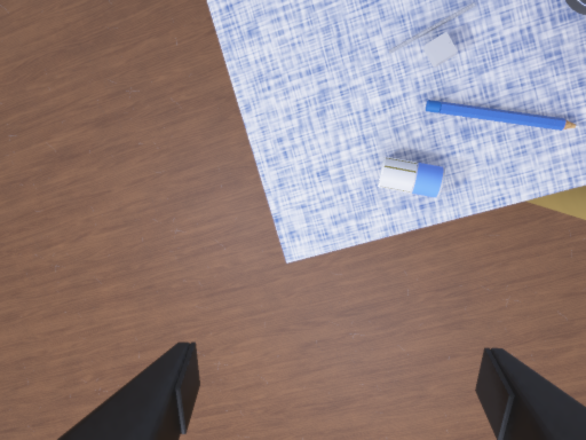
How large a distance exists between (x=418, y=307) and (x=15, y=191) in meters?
1.014

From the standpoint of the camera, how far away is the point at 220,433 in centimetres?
114.4

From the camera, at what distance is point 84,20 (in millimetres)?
1056

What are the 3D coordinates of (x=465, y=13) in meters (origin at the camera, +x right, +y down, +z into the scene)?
(0.139, -0.167, 0.371)

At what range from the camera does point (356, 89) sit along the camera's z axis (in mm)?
394

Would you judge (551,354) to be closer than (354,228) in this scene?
No

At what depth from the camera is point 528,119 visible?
1.199 feet

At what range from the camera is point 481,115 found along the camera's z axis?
14.61 inches

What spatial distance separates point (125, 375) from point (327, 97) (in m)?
1.024

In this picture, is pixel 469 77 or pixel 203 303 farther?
pixel 203 303

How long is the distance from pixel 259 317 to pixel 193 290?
0.171 meters

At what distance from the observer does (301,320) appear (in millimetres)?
1066

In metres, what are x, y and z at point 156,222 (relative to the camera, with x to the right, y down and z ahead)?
(-0.326, 0.007, 1.095)

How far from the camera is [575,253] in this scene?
945mm

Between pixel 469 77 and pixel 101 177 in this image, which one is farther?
pixel 101 177

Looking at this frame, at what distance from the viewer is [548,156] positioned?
375 mm

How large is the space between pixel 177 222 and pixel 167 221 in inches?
1.02
